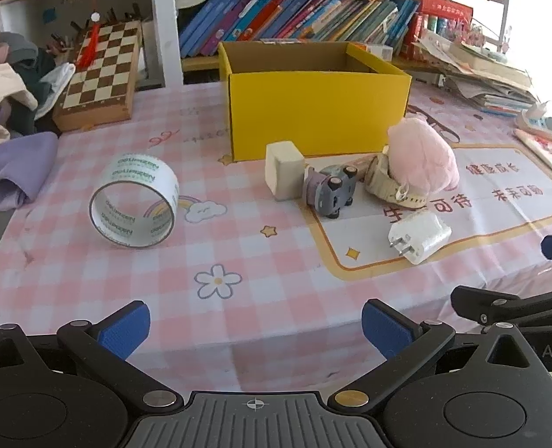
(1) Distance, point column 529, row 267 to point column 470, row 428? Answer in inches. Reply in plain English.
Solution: The real-world distance between point column 529, row 267 and point column 470, row 428 is approximately 14.1 in.
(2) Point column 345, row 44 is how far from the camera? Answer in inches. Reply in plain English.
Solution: Relative to the camera, point column 345, row 44 sits at a depth of 20.6 in.
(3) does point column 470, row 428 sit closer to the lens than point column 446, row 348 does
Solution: yes
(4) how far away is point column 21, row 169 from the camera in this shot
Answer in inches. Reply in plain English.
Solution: Point column 21, row 169 has a depth from the camera of 12.9 in.
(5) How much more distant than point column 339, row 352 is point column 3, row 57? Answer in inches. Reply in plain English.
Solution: With point column 339, row 352 set to zero depth, point column 3, row 57 sits at 4.3 in.
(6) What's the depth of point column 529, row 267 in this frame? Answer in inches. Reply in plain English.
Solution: Point column 529, row 267 has a depth from the camera of 11.5 in.
